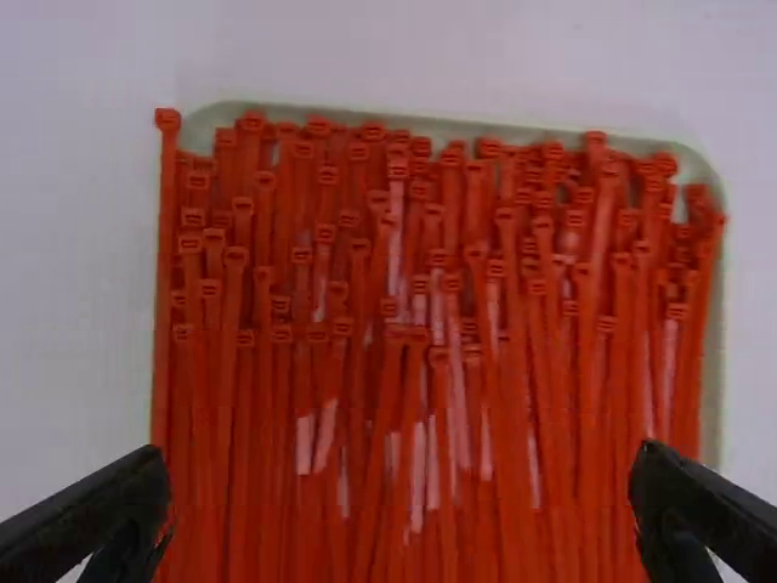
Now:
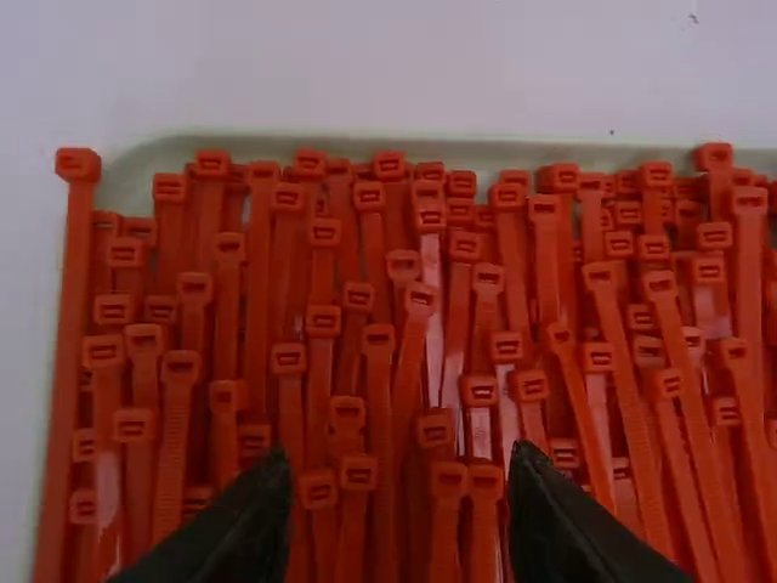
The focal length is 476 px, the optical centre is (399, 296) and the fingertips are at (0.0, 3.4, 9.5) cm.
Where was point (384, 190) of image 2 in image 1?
[368, 148]
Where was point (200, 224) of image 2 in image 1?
[245, 163]
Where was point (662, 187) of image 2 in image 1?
[556, 159]
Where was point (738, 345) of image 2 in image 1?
[586, 268]
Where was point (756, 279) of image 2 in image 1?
[606, 227]
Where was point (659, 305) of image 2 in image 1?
[540, 239]
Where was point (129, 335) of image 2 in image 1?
[204, 235]
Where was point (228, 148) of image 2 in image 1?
[264, 111]
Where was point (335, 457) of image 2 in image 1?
[328, 316]
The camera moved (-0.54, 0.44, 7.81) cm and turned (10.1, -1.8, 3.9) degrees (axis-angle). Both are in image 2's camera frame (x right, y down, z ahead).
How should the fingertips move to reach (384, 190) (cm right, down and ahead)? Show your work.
Match in image 1: (368, 148)
Lens distortion: small
With the camera's turn undone = (368, 148) rotated by (-10.1, 1.8, -3.9) degrees = (377, 238)
Parallax in y = 238 − 190 = 48 px
Pixels from centre = 238 − 296 = -58 px
Depth = (focal length × move down − pixels from centre × move ahead) / parallax = (476 × 0.44 − (-58) × 7.81) / 48 = (209.44 − (-452.98)) / 48 = 662.42 / 48 = 13.8 cm
Right of the camera = (x − centre x) × depth / focal length = (384 − 399) × 13.8 / 476 = -0.4 cm
Down from the camera = (y − centre y) × depth / focal length = (190 − 296) × 13.8 / 476 = -3.1 cm
Offset = (right, down, depth) − fingertips = (-0.4, -3.1, 13.8) − (0.0, 3.4, 9.5) = (-0.4, -6.5, 4.3) cm
Between the fingers? no
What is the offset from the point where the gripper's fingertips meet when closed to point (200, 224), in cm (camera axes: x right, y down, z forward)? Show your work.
Match in image 1: (245, 163)
Lens distortion: small
With the camera's turn undone = (245, 163) rotated by (-10.1, 1.8, -3.9) degrees = (260, 261)
Parallax in x = 260 − 200 = 60 px
Pixels from centre = 260 − 399 = -139 px
Depth = (focal length × move right − pixels from centre × move ahead) / parallax = (476 × (-0.54) − (-139) × 7.81) / 60 = (-257.04 − (-1085.59)) / 60 = 828.55 / 60 = 13.8 cm
Right of the camera = (x − centre x) × depth / focal length = (200 − 399) × 13.8 / 476 = -5.8 cm
Down from the camera = (y − centre y) × depth / focal length = (224 − 296) × 13.8 / 476 = -2.1 cm
Offset = (right, down, depth) − fingertips = (-5.8, -2.1, 13.8) − (0.0, 3.4, 9.5) = (-5.8, -5.5, 4.3) cm
Between the fingers? no
